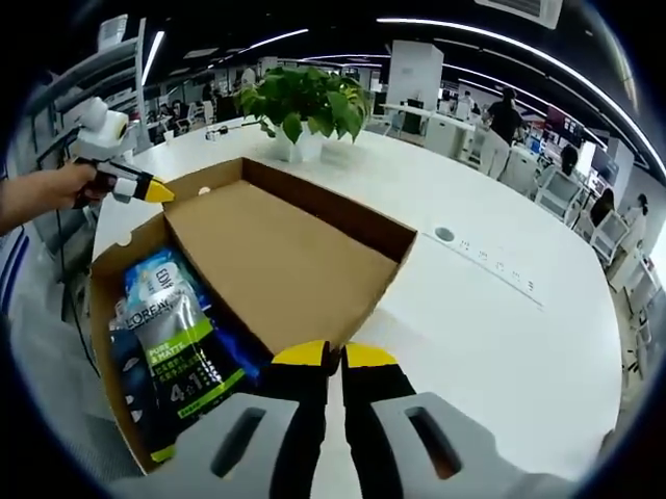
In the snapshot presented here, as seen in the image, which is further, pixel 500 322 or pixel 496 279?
pixel 496 279

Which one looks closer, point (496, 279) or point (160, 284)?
point (160, 284)

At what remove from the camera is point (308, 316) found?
15.9cm

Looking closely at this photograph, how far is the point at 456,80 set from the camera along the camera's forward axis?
397.5cm

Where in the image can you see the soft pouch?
(171,332)

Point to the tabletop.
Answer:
[500, 343]

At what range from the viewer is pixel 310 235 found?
23.1 cm

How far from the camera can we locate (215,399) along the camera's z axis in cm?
11.3

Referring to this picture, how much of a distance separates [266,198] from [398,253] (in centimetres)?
18.6

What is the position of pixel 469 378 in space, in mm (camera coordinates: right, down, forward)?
(157, 155, 183)

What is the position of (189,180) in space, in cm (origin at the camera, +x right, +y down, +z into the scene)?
(-21.2, -9.6, 26.2)

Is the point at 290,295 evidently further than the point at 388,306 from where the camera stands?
No

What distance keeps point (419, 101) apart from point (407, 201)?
4960mm

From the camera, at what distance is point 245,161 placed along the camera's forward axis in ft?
1.032

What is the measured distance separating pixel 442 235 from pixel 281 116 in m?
0.461

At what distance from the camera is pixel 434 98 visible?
13.092 ft

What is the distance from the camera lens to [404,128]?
3.948 metres

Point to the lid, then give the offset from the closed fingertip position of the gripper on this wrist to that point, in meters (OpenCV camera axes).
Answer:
(281, 260), offset (-0.060, -0.042, 0.073)

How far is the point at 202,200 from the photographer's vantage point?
27.5 cm

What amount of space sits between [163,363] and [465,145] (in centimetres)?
349.2

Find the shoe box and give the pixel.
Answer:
[104, 313]
